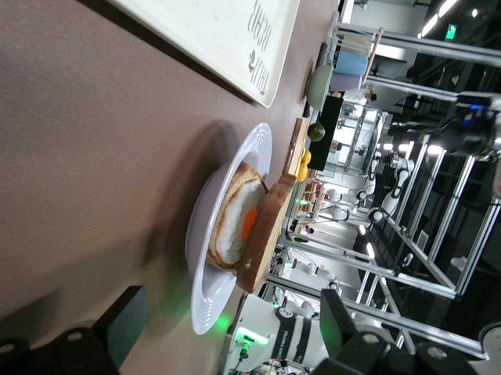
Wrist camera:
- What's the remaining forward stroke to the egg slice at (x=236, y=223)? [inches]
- 5.0 inches.
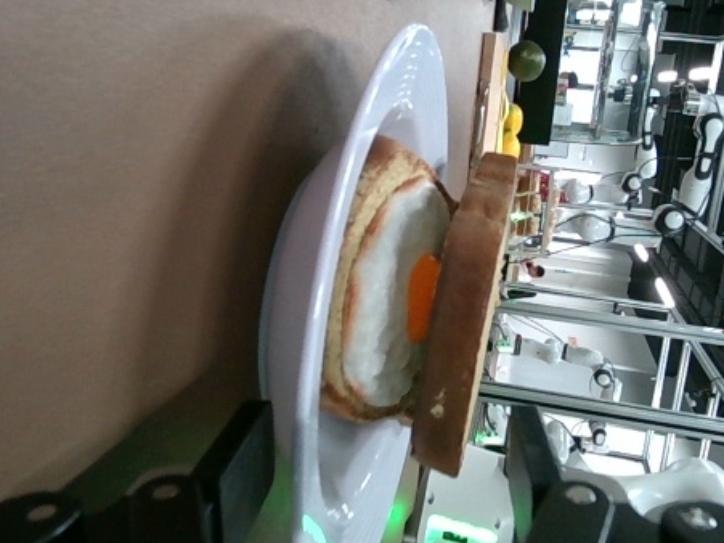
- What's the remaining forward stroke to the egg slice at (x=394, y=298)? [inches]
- 2.5 inches.
